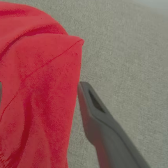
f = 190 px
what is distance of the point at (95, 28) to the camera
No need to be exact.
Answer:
~209 mm.
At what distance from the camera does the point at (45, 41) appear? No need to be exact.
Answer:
~138 mm.
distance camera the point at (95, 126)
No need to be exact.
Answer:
~84 mm.
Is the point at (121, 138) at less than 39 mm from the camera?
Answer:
No.
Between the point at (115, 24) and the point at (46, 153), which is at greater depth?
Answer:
The point at (115, 24).
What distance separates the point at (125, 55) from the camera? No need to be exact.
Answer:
~210 mm.
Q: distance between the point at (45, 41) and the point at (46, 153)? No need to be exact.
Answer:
~77 mm.
